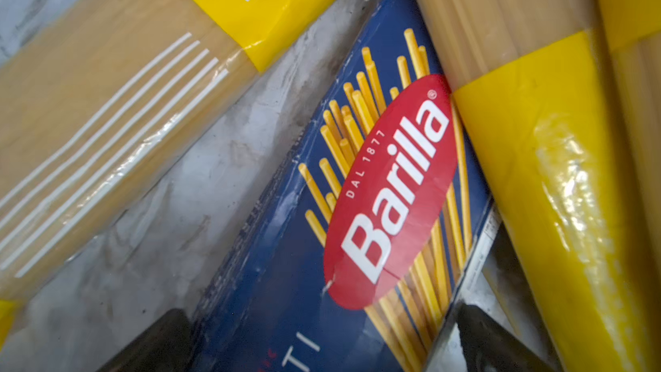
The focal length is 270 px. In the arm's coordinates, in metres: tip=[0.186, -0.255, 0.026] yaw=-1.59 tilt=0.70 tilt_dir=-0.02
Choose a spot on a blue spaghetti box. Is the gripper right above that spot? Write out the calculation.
Blue spaghetti box: pixel (320, 235)
Spot straight below the gripper: (322, 329)
Offset right in the image ≈ -0.001 m
Offset up in the image ≈ 0.029 m
Image right, in the arm's axes = (cos(yaw), sin(yaw)) = (cos(-1.59), sin(-1.59)) = (-0.019, -1.000)
Image up, in the arm's axes = (-sin(yaw), cos(yaw)) = (1.000, -0.019)
Move = offset right × image right + offset up × image up = -0.001 × (-0.019, -1.000) + 0.029 × (1.000, -0.019) = (0.029, 0.000) m
Goal = tip + move = (0.186, -0.255) + (0.029, 0.000) = (0.215, -0.255) m
Length of the move = √(0.029² + 0.000²) = 0.029 m
Lined up (within 0.02 m)? 0.029 ≥ 0.02, so no
